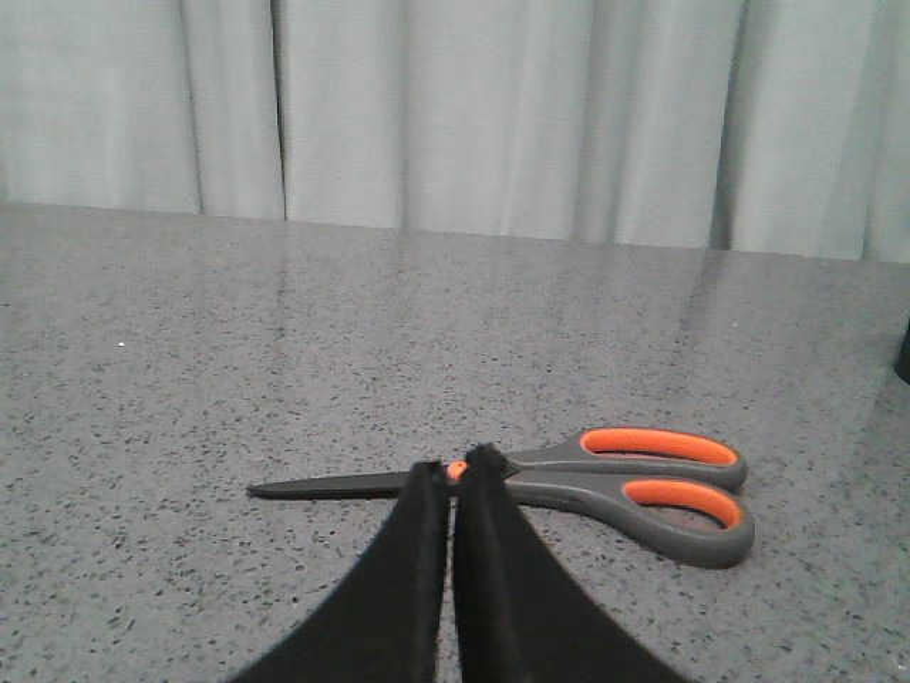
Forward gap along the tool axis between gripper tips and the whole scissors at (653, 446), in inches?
6.8 in.
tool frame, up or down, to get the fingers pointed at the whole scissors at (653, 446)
Down.
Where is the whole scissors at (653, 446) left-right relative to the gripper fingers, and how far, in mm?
Right: 90 mm.
